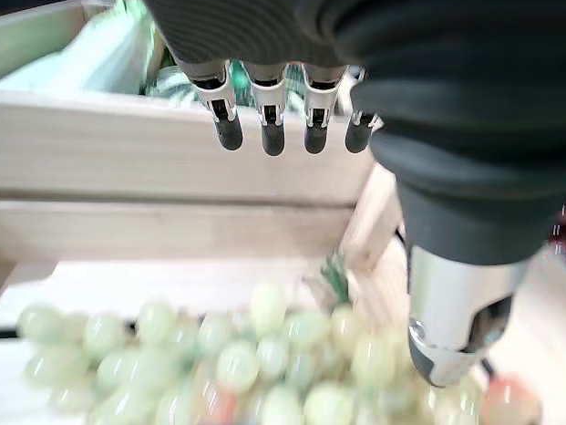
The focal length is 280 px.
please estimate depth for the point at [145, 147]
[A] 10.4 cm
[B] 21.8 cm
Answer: B
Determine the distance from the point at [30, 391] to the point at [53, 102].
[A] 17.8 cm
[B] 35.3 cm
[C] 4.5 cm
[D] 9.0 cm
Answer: A
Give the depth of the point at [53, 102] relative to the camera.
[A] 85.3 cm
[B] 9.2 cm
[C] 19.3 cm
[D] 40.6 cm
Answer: C
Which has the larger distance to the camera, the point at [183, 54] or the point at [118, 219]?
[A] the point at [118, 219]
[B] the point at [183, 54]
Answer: A
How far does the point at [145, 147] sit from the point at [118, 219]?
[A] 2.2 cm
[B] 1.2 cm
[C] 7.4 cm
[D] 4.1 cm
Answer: C
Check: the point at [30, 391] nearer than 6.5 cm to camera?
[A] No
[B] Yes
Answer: A
